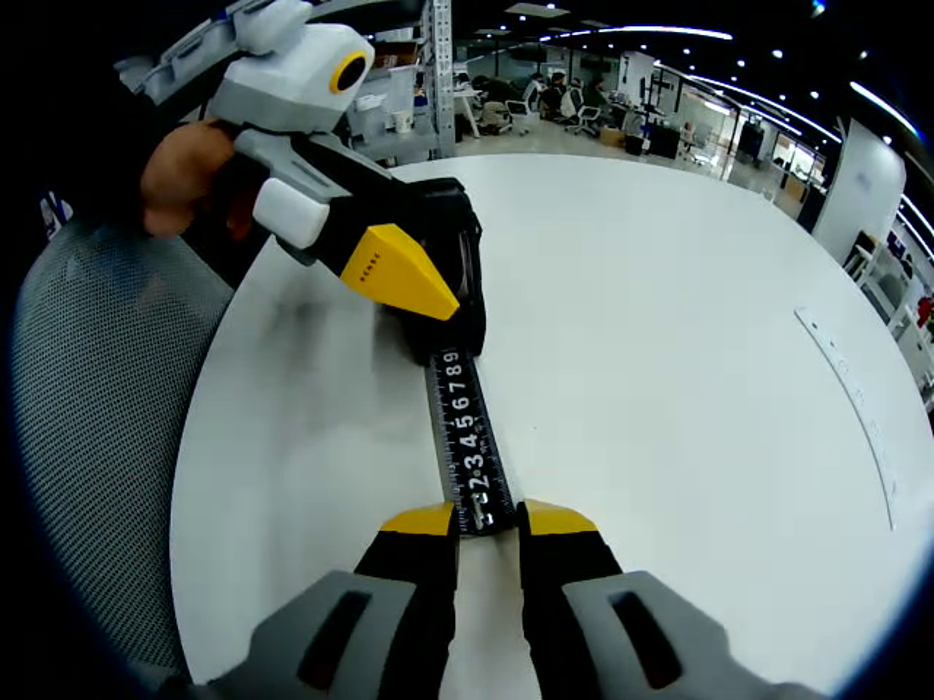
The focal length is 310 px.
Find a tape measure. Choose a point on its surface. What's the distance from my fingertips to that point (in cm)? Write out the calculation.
Where the fingertips would meet: at (487, 499), depth ≈ 12.5 cm
Tape measure: at (469, 455), depth ≈ 13.0 cm
Forward = object depth - fingertip depth = 13.0 - 12.5 = 0.5 cm
Right of the fingertips ≈ -0.8 cm
Down from the fingertips ≈ -2.0 cm
Total distance = √(forward² + right² + down²) = √(0.5² + (-0.8)² + (-2.0)²) = 2.2 cm
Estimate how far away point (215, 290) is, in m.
0.223
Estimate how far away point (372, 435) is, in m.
0.147
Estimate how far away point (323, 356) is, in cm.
18.1
